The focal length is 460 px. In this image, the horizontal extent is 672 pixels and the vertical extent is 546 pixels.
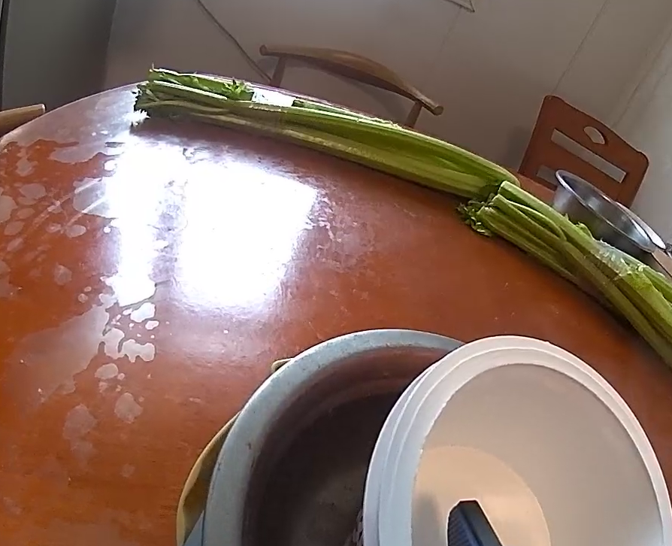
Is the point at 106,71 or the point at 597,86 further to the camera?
the point at 597,86

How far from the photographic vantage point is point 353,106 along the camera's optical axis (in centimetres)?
125.0

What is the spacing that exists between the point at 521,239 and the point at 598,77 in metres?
1.191

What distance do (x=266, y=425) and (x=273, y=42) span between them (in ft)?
4.082

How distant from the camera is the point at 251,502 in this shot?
0.096 metres

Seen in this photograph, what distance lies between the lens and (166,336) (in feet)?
0.721

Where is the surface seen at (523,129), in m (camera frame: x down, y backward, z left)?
(-0.484, -1.340, -0.577)

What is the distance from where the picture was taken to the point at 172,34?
1077mm

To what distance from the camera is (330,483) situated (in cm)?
11.9

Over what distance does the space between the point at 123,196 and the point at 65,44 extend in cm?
78.5

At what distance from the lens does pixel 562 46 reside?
117.1 cm

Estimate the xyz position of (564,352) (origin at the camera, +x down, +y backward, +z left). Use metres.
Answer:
(0.021, -0.126, -0.069)

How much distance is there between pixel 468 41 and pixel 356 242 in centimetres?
111.3

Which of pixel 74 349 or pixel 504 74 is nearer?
pixel 74 349

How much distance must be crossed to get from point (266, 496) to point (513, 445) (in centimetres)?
8.3

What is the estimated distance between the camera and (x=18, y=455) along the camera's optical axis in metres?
0.144

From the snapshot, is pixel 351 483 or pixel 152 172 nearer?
pixel 351 483

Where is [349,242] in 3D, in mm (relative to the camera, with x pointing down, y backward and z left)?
(-23, -345, -10)

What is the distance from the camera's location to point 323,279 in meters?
0.299

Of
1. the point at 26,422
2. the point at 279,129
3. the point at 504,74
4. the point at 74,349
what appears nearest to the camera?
the point at 26,422

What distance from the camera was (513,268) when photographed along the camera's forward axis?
41.8 centimetres

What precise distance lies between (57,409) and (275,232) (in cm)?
19.3

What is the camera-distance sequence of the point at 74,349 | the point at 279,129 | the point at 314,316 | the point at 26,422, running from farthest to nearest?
the point at 279,129 → the point at 314,316 → the point at 74,349 → the point at 26,422
